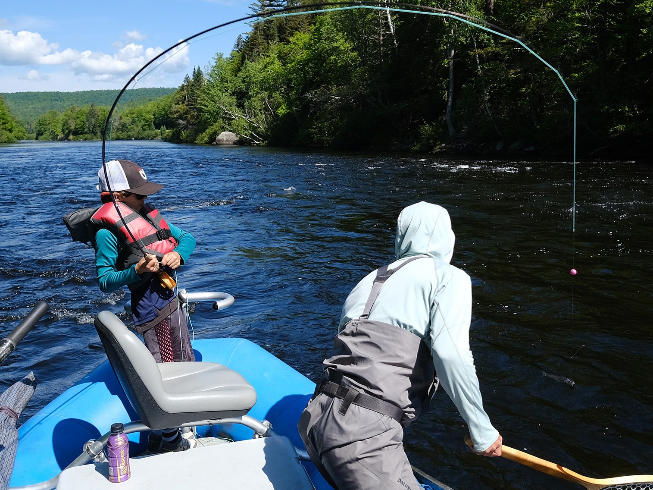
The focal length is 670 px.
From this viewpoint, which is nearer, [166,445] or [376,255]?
[166,445]

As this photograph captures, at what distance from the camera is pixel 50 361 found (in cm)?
727

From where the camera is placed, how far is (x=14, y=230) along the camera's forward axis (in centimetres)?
1529

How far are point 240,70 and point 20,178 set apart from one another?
43.6 m

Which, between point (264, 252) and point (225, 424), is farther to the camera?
point (264, 252)

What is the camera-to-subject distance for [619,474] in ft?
14.8

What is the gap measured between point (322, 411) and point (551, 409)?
349cm

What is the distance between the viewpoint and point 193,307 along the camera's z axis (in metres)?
4.54

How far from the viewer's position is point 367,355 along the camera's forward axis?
257 cm

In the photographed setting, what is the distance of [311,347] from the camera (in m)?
7.22

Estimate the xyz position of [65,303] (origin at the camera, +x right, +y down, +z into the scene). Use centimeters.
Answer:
(-360, 82, 946)

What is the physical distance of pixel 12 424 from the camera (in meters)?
3.66

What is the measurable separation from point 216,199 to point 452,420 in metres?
14.7

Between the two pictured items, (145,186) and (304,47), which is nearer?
(145,186)

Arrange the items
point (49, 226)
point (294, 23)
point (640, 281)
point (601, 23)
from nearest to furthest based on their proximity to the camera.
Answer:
1. point (640, 281)
2. point (49, 226)
3. point (601, 23)
4. point (294, 23)

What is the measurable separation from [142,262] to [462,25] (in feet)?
98.7

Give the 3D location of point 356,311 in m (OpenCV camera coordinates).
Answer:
(0.12, 0.27, 2.72)

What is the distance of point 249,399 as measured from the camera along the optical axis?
10.5ft

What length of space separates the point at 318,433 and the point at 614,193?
15.0 m

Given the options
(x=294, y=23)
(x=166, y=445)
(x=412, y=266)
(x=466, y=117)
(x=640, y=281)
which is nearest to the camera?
(x=412, y=266)

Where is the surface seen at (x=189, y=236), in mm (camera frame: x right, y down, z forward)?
(-902, -53, 4486)

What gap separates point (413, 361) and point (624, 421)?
11.1ft

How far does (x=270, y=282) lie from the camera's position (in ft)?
33.1
